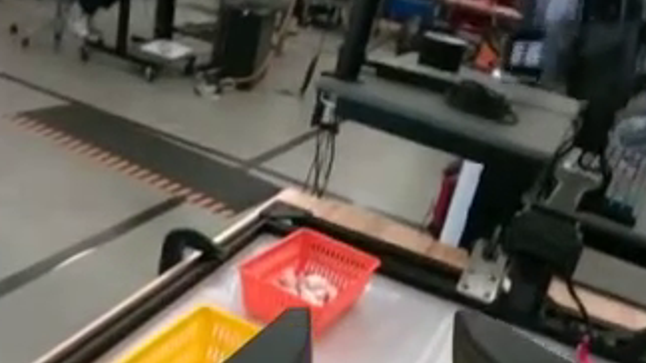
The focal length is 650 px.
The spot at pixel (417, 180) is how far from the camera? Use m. Approx. 3.569 metres
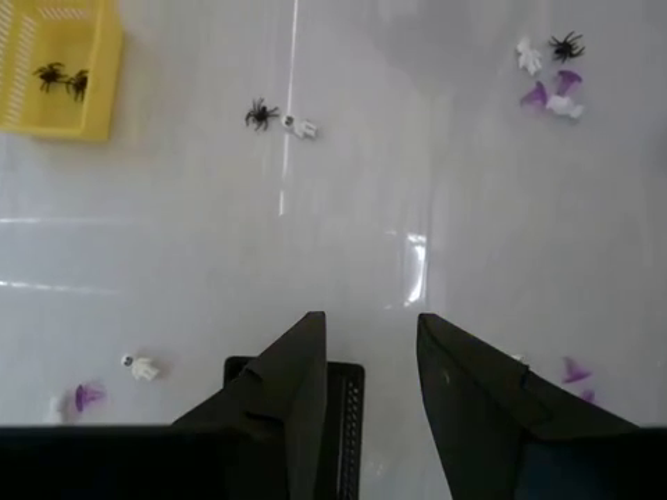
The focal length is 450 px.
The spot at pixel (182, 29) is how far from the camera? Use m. Approx. 0.459 metres
